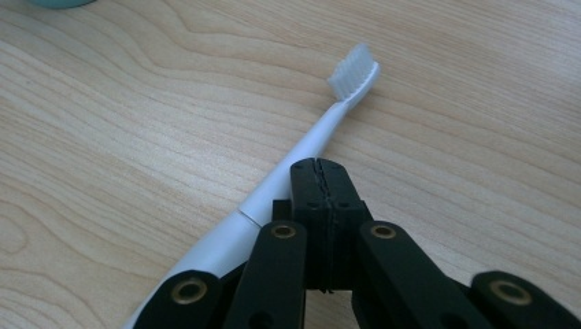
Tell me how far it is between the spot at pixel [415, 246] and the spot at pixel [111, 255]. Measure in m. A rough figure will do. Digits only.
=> 0.11
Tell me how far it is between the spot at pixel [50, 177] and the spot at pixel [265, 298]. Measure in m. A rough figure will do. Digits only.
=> 0.12
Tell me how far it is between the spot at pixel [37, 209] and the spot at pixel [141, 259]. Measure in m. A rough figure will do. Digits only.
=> 0.05
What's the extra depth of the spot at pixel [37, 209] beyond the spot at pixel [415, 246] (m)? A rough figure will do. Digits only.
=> 0.06
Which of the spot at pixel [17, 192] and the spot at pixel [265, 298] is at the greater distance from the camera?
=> spot at pixel [17, 192]
